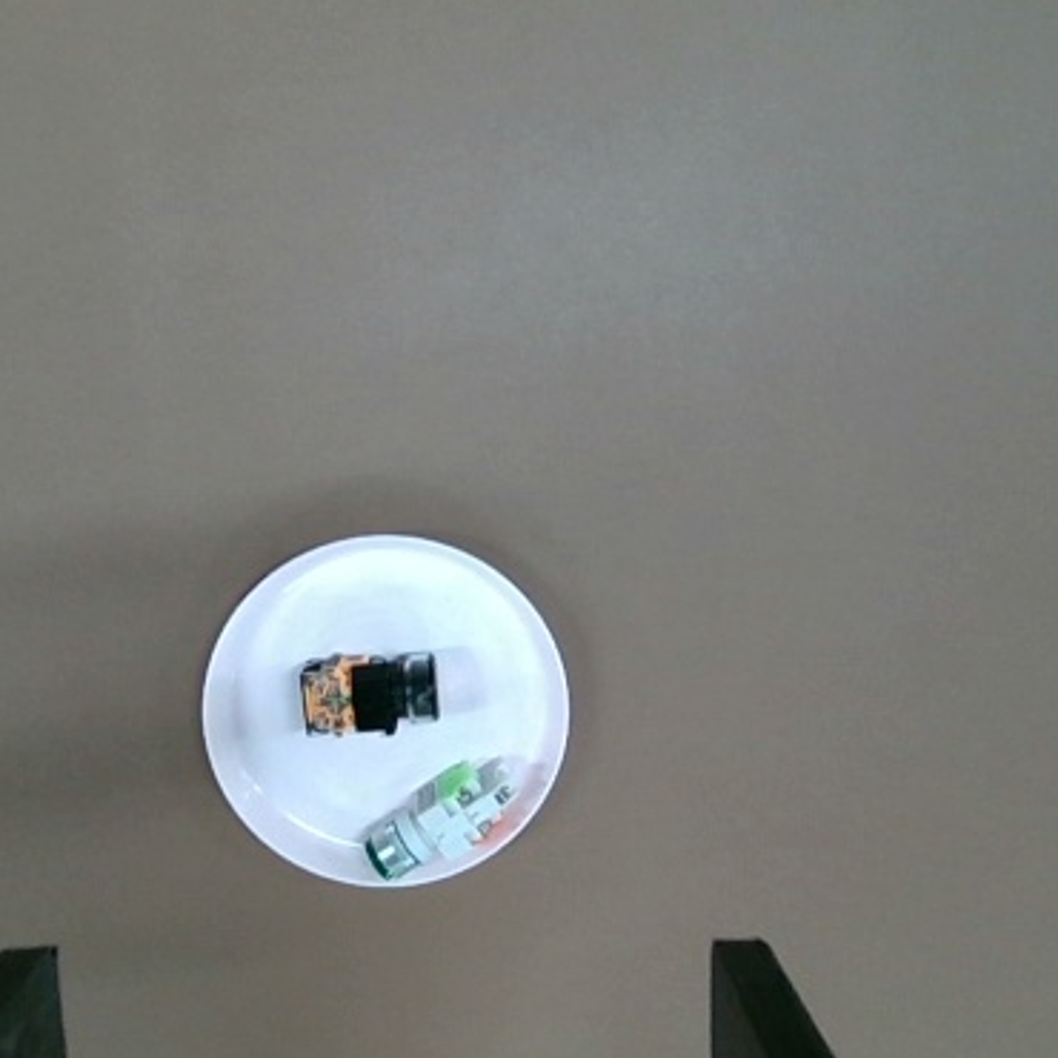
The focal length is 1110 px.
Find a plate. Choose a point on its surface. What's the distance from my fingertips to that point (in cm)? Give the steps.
Where the fingertips would meet: pixel (385, 965), depth: about 16.4 cm
Plate: pixel (255, 744), depth: about 57.3 cm
Ahead = object depth - fingertip depth = 57.3 - 16.4 = 40.9 cm
Right of the fingertips: about -9.4 cm
Down from the fingertips: about 3.5 cm
Total distance = sqrt(ahead^2 + right^2 + down^2) = sqrt(40.9^2 + (-9.4)^2 + 3.5^2) = 42.1 cm
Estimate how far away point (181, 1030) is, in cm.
59.8
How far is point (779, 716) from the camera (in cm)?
58.1
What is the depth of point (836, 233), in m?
0.540
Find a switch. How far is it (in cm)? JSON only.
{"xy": [370, 696], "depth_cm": 53.9}
